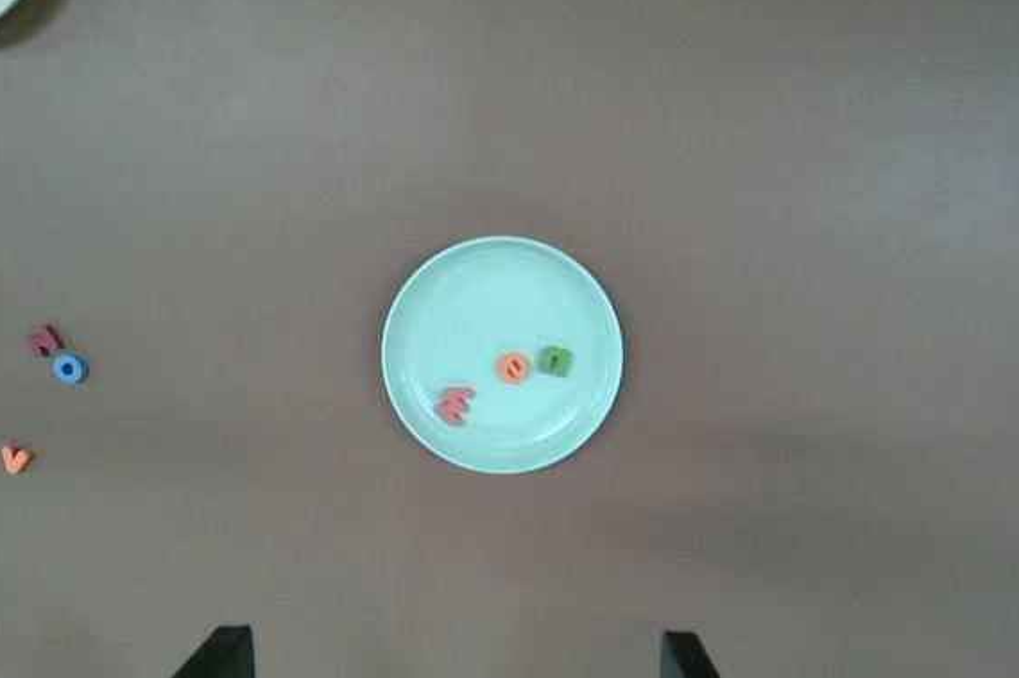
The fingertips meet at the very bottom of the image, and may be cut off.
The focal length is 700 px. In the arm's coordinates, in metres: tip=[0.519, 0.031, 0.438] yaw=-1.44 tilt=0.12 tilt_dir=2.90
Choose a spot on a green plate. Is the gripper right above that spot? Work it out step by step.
Green plate: at (468, 303)
Going straight down, the gripper lands at: (512, 351)
Error right in the image: about -0.037 m
Error up in the image: about 0.041 m
Image right, in the arm's axes = (cos(yaw), sin(yaw)) = (cos(-1.44), sin(-1.44)) = (0.130, -0.991)
Image up, in the arm's axes = (-sin(yaw), cos(yaw)) = (0.991, 0.130)
Move = error right * image right + error up * image up = -0.037 * (0.130, -0.991) + 0.041 * (0.991, 0.130) = (0.036, 0.042) m
Target = tip + move = (0.519, 0.031) + (0.036, 0.042) = (0.555, 0.073) m
Length of the move = sqrt(0.036^2 + 0.042^2) = 0.055 m
Lined up (within 0.02 m)? 0.055 >= 0.02, so no
